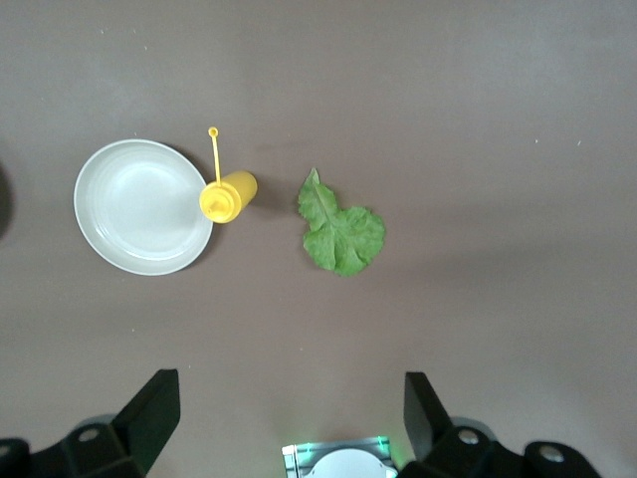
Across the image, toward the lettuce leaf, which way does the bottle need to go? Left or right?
Right
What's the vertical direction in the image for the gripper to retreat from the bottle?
Down
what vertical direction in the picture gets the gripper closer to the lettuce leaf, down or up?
Up
